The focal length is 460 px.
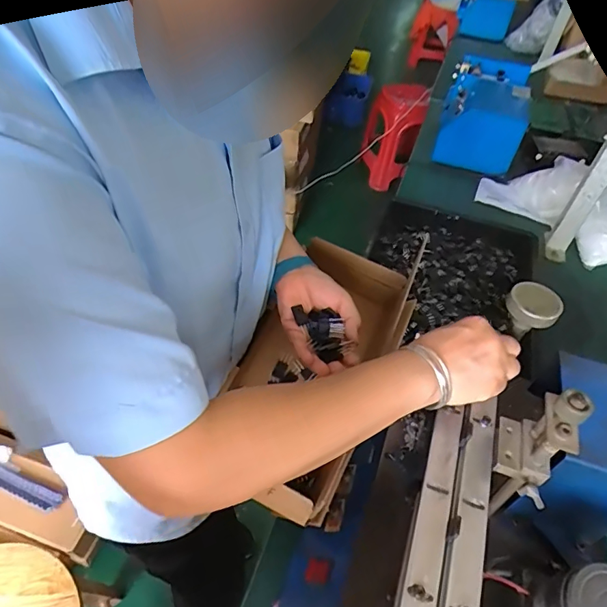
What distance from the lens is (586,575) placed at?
0.364m

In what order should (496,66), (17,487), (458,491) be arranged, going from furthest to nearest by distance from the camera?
1. (496,66)
2. (17,487)
3. (458,491)

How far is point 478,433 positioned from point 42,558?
70.6 centimetres

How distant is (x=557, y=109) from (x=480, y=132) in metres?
0.562

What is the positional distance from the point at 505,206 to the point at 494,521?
1.078m

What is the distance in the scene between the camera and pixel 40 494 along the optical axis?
1.198m

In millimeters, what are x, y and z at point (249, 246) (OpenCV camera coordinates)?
(-55, -58, 466)

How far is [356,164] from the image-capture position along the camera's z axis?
8.586 feet

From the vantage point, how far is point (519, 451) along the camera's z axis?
1.316 feet

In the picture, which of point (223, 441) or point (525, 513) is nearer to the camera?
point (223, 441)

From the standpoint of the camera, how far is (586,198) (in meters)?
1.093

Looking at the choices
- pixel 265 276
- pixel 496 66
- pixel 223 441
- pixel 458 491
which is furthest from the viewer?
pixel 496 66

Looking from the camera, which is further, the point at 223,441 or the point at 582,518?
the point at 582,518

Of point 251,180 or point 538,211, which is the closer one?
point 251,180

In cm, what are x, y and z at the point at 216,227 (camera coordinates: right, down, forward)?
(-7.2, -6.3, 37.8)

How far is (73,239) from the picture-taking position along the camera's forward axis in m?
0.236

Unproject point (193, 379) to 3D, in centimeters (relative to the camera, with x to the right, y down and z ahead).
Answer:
(-7.3, 5.0, 30.0)

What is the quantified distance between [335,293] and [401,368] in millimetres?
152

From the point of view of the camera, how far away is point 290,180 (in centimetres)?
222.8

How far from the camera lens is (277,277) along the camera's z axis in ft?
1.789

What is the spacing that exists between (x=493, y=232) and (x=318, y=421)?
995mm

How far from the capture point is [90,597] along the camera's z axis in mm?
1030

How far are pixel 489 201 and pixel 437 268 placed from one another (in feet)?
1.496
